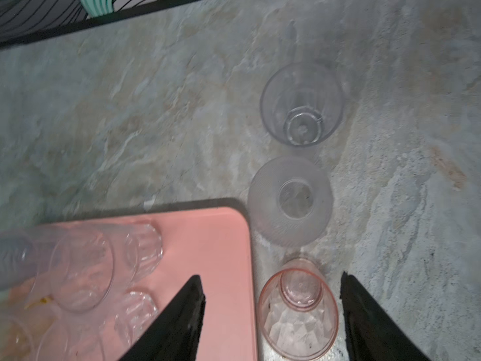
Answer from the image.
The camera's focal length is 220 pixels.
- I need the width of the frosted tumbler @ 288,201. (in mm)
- about 115 millimetres
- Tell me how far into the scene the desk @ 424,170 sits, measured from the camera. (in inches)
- about 11.1 inches
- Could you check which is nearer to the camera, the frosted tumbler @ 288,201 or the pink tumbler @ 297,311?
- the pink tumbler
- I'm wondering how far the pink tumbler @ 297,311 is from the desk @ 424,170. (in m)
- about 0.221 metres
